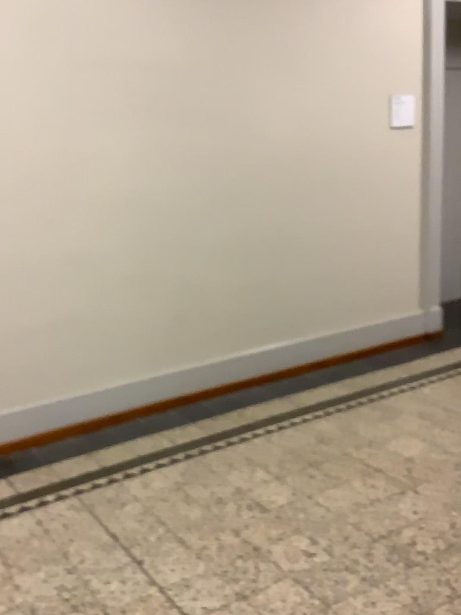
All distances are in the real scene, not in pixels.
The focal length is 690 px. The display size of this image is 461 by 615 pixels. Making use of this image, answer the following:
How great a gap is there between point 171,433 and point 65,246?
1.15 m

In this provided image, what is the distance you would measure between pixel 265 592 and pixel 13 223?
2134 millimetres

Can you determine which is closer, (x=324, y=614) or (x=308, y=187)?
(x=324, y=614)

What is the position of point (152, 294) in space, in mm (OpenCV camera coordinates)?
(-446, -75, 3968)

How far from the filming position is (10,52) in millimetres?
3298

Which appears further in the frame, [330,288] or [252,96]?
[330,288]

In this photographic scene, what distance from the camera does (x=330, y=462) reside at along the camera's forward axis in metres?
3.29

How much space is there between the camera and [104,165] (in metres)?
3.67

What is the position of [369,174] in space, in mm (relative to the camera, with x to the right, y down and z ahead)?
(942, -901, 4725)

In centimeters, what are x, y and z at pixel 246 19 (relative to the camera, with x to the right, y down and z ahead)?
(9, -166, 399)

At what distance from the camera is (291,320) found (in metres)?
4.56

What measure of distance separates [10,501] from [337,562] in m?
1.45

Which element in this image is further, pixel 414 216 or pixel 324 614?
pixel 414 216

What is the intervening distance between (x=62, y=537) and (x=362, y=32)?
3534 millimetres

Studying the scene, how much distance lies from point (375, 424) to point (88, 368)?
5.20ft

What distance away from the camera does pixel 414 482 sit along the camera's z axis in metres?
3.06

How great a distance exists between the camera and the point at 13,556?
8.64ft

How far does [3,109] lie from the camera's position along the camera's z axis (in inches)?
131

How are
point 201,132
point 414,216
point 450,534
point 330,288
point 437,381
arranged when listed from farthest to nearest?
point 414,216
point 330,288
point 437,381
point 201,132
point 450,534

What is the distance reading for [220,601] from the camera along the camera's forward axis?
91.5 inches

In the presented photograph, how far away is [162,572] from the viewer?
8.19 ft

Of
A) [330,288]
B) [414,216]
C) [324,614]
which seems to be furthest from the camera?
[414,216]

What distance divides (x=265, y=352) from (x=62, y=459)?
1543mm
